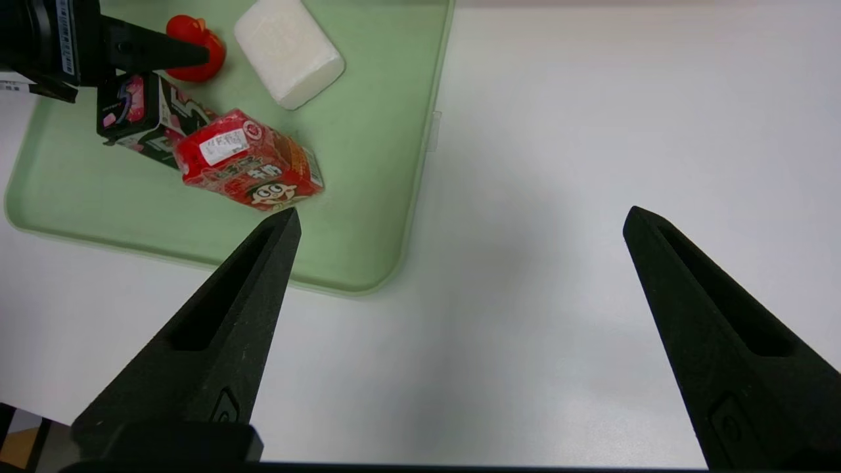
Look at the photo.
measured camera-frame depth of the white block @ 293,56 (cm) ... 31.3
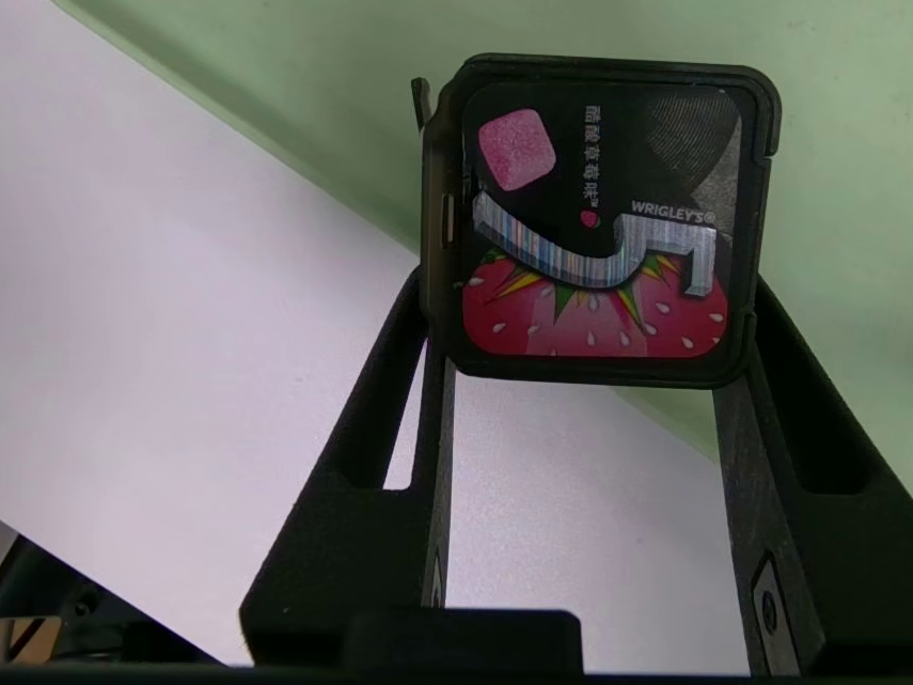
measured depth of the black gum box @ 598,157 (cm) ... 9.1
